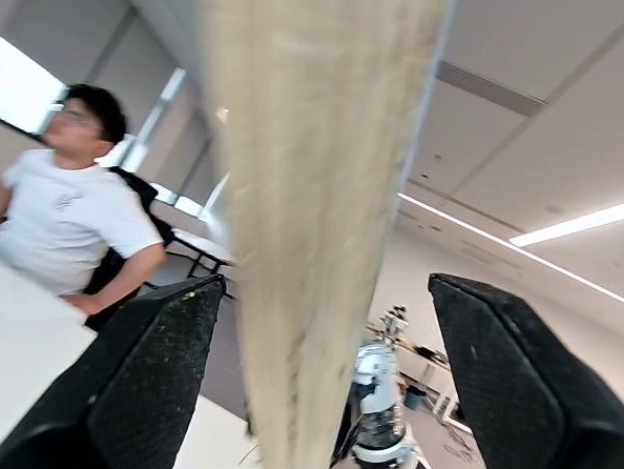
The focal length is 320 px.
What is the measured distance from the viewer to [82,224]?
109.3cm

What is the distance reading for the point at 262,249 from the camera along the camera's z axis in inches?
3.54

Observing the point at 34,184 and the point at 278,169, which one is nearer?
the point at 278,169

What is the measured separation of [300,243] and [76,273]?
133.9 cm

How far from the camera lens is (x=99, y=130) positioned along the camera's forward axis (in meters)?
1.081

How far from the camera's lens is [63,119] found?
1.041 meters

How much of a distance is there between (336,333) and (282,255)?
37 millimetres

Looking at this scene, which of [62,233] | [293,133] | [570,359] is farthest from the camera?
[62,233]

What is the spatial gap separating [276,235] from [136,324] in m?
0.039

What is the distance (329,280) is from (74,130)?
4.103 feet

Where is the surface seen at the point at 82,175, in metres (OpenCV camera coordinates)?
(-0.771, -0.196, 1.116)

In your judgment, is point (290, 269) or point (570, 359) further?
point (290, 269)

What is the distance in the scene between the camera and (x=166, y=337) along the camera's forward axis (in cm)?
6.7

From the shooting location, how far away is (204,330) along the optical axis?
8.5 cm

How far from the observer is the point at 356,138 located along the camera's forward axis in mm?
79

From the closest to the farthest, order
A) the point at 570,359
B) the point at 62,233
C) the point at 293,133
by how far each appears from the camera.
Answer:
the point at 570,359 → the point at 293,133 → the point at 62,233

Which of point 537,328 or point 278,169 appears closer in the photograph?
point 537,328

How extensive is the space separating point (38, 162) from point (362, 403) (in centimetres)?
132.7

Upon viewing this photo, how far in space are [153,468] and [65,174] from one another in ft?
4.363

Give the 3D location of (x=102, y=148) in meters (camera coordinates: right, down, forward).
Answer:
(-0.700, -0.283, 1.116)

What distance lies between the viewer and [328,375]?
117 mm

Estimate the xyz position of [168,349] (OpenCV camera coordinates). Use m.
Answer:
(-0.031, 0.025, 0.068)

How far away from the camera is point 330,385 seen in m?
0.120
